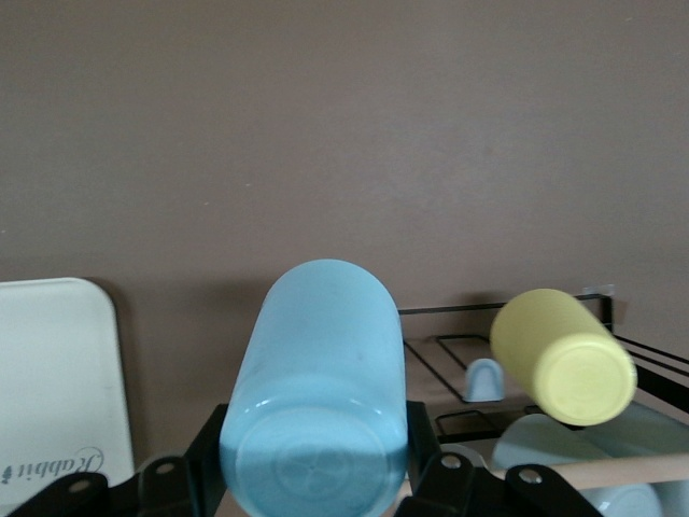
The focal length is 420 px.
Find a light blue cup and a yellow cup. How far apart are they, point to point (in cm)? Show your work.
Light blue cup: at (314, 433), depth ≈ 11.8 cm
Yellow cup: at (565, 360), depth ≈ 23.5 cm
Offset across the image ≈ 13.3 cm
Depth offset = 23.5 - 11.8 = 11.7 cm
Distance = sqrt(offset across the image^2 + depth offset^2) = sqrt(13.3^2 + 11.7^2) = 17.7 cm
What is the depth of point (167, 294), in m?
0.369
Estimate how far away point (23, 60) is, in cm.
34.1
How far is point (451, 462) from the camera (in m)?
0.112
